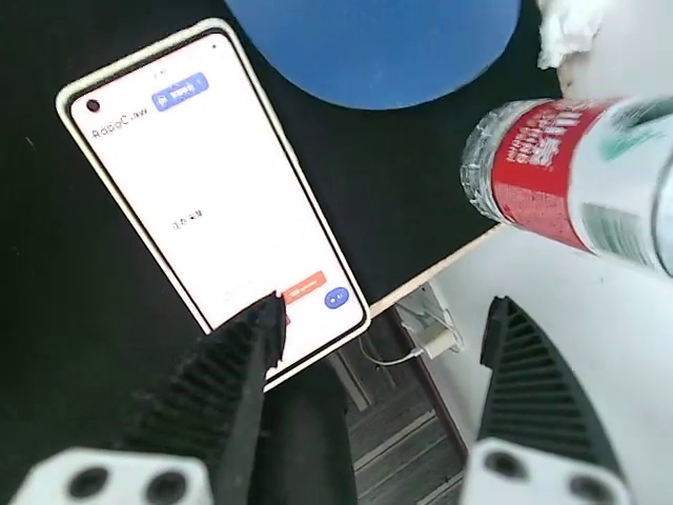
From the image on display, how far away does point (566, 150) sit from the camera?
0.186 m

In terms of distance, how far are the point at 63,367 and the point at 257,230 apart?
0.355ft

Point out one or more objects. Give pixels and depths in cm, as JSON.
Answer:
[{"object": "red-labelled bottle", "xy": [573, 179], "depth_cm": 17.9}, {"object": "phone", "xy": [200, 179], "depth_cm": 21.1}]

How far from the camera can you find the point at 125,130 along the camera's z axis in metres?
0.198

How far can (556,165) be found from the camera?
0.189 m

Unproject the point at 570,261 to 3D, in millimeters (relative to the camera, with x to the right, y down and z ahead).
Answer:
(199, 11, 399)

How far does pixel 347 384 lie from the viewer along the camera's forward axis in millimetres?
1201

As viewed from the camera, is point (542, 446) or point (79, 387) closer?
point (542, 446)

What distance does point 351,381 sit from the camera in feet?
3.954

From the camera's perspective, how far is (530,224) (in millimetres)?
220

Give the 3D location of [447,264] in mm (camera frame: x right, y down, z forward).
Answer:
(69, 10, 284)

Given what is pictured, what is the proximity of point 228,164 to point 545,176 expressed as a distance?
135 millimetres

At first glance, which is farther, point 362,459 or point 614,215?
point 362,459

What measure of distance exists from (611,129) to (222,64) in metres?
0.153

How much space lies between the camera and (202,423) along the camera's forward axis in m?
0.090

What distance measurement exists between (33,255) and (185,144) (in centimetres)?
8.0

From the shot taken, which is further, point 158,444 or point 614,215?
point 614,215

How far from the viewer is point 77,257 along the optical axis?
0.685ft
